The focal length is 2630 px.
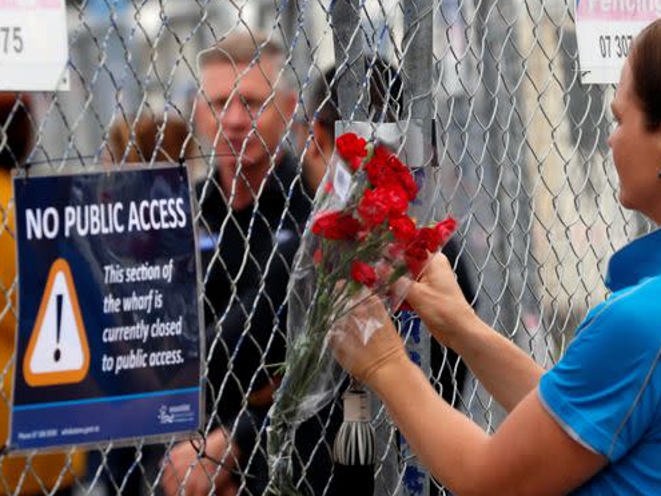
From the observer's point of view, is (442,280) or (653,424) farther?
(442,280)

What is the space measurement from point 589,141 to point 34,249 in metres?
4.25

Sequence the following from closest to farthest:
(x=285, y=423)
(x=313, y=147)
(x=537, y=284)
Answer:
1. (x=285, y=423)
2. (x=313, y=147)
3. (x=537, y=284)

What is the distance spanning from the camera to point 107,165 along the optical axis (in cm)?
416

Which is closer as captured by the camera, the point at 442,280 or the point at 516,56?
the point at 442,280

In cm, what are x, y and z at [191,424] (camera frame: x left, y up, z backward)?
(23, -29, -432)

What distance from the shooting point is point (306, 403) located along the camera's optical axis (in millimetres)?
4226

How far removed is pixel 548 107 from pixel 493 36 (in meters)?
0.43

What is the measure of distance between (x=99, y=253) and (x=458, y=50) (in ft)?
16.7

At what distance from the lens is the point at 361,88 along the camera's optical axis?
4.73m

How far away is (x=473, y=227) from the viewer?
6874mm

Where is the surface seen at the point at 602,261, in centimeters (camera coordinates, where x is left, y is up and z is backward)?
(-74, -4, -709)

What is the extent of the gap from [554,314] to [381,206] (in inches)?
83.9

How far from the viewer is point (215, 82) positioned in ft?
22.1

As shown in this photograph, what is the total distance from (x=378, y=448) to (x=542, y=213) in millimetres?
3435

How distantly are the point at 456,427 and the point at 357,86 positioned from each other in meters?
1.15

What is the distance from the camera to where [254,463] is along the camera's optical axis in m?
5.14

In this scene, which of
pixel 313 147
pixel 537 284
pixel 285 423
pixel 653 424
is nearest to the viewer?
pixel 653 424

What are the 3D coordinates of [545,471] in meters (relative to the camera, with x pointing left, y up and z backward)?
(-0.29, -0.30, -3.54)

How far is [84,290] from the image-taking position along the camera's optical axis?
162 inches

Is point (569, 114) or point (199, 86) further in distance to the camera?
point (569, 114)

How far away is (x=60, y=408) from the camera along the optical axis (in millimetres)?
4082

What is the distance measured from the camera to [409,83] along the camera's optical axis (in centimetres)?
486
